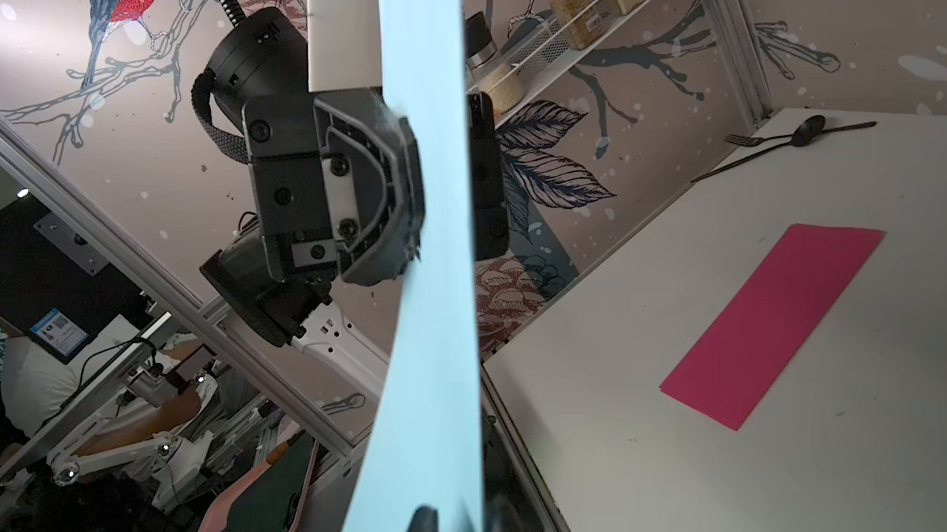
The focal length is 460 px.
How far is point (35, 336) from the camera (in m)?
0.739
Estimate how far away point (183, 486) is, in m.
1.230
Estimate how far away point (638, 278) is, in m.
0.753
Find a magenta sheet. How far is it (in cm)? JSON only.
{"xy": [722, 379], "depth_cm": 54.6}
